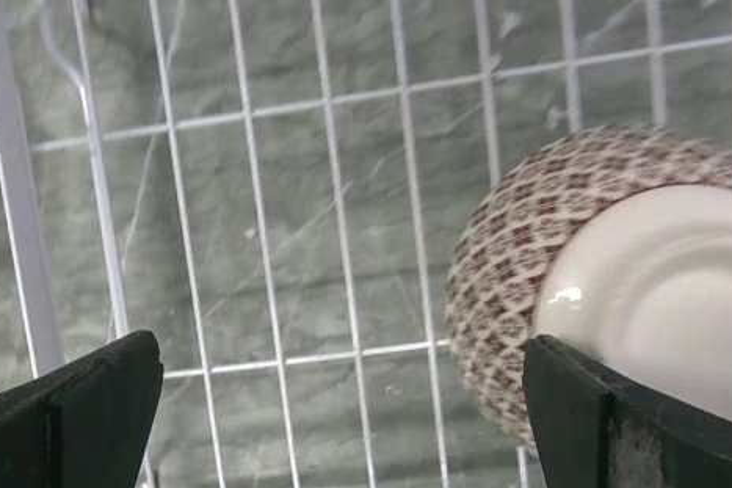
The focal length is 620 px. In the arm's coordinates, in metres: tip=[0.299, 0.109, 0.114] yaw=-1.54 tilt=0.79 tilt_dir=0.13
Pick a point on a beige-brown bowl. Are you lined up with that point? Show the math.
Beige-brown bowl: pixel (651, 292)
Going straight down, the gripper lands at: (382, 289)
Gap right in the picture ≈ 0.068 m
Gap up in the picture ≈ 0.014 m
Picture right, in the arm's axes = (cos(yaw), sin(yaw)) = (cos(-1.54), sin(-1.54)) = (0.031, -1.000)
Picture up, in the arm's axes = (-sin(yaw), cos(yaw)) = (1.000, 0.031)
Move = gap right × picture right + gap up × picture up = 0.068 × (0.031, -1.000) + 0.014 × (1.000, 0.031) = (0.016, -0.068) m
Target = tip + move = (0.299, 0.109) + (0.016, -0.068) = (0.315, 0.041) m
Length of the move = √(0.016² + (-0.068)²) = 0.070 m
Lined up (within 0.02 m)? 0.070 ≥ 0.02, so no
